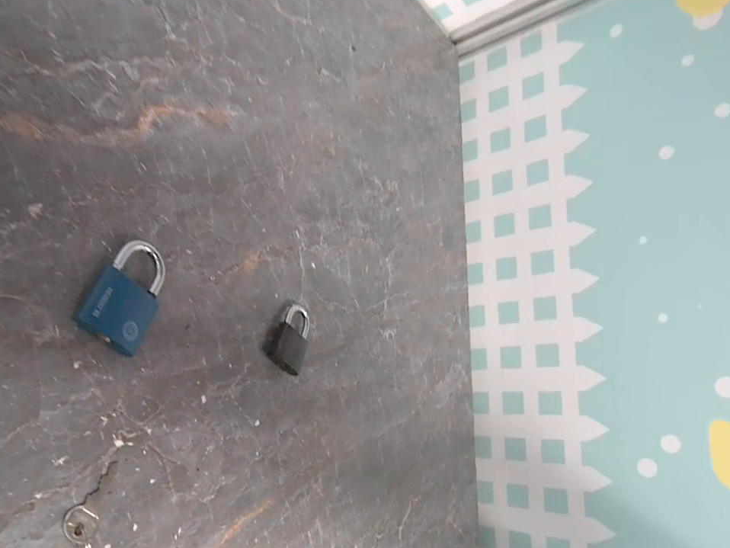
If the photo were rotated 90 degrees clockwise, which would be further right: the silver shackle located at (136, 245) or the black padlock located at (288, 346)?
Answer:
The silver shackle
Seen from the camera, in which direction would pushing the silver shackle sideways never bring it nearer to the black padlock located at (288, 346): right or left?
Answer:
Left
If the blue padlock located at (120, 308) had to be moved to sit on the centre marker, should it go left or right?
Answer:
Right
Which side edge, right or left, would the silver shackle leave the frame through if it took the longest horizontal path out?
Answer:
Right
